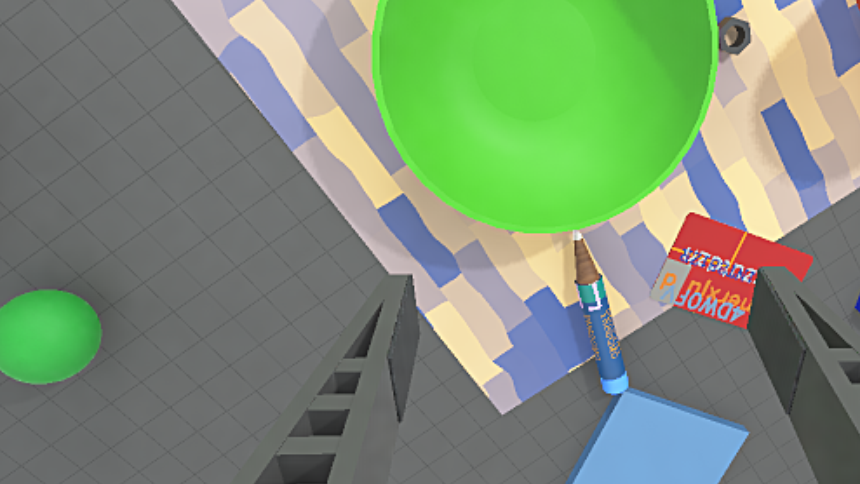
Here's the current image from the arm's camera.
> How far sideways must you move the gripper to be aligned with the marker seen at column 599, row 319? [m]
0.029 metres right
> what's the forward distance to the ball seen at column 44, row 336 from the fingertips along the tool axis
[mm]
about 127 millimetres
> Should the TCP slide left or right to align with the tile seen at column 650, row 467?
right
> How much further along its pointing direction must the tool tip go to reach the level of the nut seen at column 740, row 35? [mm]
about 235 millimetres
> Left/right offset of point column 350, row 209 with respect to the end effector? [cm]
9.7 centimetres left
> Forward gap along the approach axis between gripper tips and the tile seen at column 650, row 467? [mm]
about 178 millimetres
